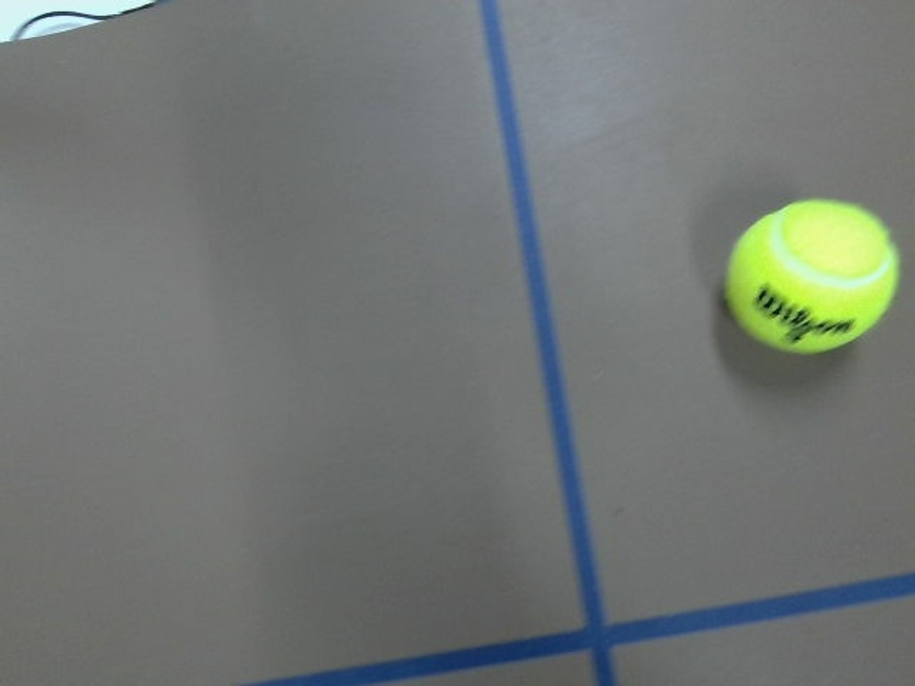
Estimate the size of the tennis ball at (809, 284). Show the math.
True size ≈ 7.0 cm
Opposite edges: (793, 351), (831, 201)
Size in pixels = √((831 − 793)² + (351 − 201)²) = 155 px
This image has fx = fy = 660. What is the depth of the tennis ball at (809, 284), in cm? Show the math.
Depth = focal length × true size / size in pixels = 660 × 7.0 / 155 = 29.8 cm
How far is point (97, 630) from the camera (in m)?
0.357
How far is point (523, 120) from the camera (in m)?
0.371
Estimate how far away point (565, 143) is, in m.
0.366
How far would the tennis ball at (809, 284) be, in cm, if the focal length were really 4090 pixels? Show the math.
Depth = focal length × true size / size in pixels = 4090 × 7.0 / 155 = 184.7 cm
